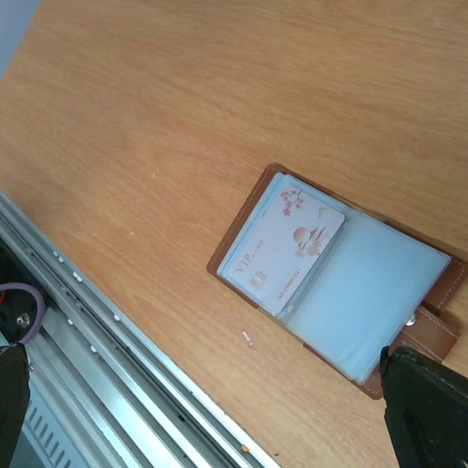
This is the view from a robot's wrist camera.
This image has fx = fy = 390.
Prompt: Which way should the brown card holder at <430, 335> slide to reach the farther side edge of the photo, right or left?
Response: Left.

Prompt: Holding the pale credit card at <283, 246> still, which way must the gripper be shifted, right or left as the camera sees it, to end up at the pale credit card at <283, 246>?
Response: Right.

Prompt: Is the gripper's horizontal pixel coordinate smaller or larger than the pale credit card at <283, 246>'s, when x is measured from the right edge of the camera image?
Response: Larger.

Prompt: Is the brown card holder at <430, 335> closer to the left or right edge of the photo?
Response: Right.

